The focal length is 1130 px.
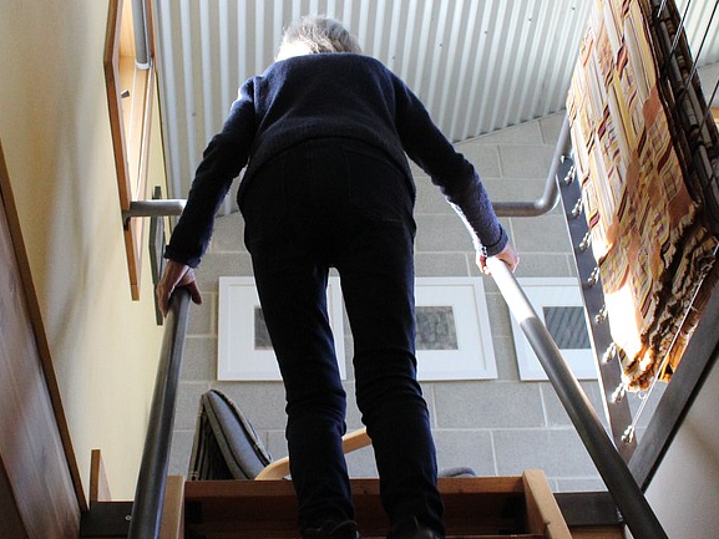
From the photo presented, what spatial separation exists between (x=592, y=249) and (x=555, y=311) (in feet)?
7.77

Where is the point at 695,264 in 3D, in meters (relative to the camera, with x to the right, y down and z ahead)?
(0.63, -0.01, 2.14)

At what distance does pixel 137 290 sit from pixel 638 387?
2.15 meters

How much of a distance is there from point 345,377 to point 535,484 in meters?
2.53

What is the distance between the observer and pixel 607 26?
2716 millimetres

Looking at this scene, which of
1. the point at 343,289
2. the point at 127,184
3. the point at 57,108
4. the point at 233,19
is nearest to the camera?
the point at 343,289

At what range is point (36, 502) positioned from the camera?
2.05 metres

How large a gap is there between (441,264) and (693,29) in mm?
1644

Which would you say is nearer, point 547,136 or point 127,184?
point 127,184

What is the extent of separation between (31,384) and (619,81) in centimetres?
143

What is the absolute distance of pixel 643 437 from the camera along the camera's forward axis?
96.7 inches

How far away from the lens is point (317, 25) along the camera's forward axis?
251 cm

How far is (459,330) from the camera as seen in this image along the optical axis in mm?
5046

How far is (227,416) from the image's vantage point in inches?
126

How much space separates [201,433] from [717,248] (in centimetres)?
168

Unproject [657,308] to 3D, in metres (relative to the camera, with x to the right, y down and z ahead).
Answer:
(0.61, 0.08, 2.33)

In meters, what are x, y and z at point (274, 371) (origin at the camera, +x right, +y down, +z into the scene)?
(-0.36, 0.44, 4.86)

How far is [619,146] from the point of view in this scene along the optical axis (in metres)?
2.56

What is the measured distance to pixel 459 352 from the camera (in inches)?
196

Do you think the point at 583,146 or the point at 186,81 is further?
the point at 186,81

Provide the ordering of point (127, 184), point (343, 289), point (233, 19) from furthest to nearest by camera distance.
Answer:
1. point (233, 19)
2. point (127, 184)
3. point (343, 289)

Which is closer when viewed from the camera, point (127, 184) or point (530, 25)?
point (127, 184)

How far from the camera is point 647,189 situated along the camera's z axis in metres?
2.34
